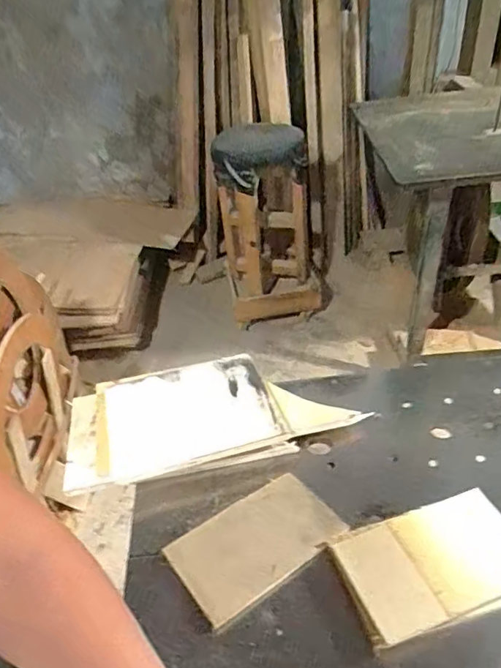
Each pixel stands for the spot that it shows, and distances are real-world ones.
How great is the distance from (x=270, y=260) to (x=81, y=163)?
1.006 meters

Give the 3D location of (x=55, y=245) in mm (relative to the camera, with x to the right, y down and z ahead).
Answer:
(-782, -351, 2129)

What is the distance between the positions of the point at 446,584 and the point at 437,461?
0.182 m

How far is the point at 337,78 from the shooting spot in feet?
8.027

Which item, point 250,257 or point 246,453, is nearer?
point 246,453

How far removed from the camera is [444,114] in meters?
1.532

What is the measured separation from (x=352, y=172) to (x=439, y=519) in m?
1.837

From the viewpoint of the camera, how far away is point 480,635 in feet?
1.660

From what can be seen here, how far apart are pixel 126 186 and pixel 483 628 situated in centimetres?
226.1

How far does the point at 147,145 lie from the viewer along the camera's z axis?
249.3 cm

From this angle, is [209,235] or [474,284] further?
[209,235]

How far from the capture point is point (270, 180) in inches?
77.65

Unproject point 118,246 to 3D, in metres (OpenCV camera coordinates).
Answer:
(-0.538, -0.351, 2.170)

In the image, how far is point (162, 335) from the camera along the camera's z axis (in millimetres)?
2211

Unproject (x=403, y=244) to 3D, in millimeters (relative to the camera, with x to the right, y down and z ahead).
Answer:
(589, -342, 2081)

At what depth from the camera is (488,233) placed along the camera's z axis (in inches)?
65.04

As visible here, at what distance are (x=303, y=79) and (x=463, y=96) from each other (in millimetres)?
1300

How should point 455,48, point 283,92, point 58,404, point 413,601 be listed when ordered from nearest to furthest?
point 413,601 < point 58,404 < point 455,48 < point 283,92

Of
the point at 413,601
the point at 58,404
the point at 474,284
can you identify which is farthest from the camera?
the point at 474,284

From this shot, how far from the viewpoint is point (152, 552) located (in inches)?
23.99

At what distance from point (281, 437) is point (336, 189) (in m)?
1.826

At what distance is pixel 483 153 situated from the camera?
138.2cm

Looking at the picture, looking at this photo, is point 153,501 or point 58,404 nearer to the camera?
point 153,501
